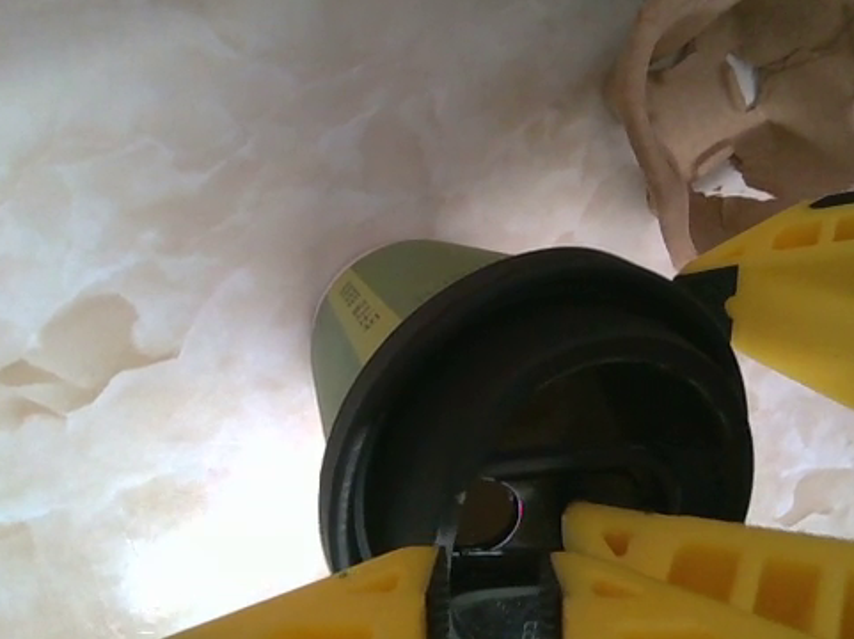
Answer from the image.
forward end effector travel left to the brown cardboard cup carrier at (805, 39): 186 millimeters.
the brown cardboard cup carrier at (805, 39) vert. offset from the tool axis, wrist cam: Up: 57 millimeters.
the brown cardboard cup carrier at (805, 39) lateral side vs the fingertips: Right.
